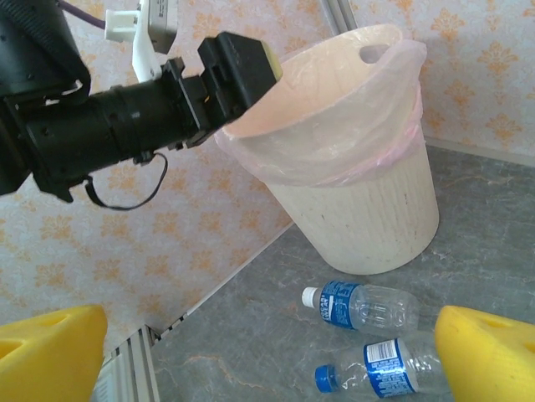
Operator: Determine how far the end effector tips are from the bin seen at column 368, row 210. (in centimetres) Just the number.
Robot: 35
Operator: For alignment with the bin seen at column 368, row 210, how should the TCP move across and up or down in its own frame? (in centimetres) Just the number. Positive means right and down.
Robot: (13, 13)
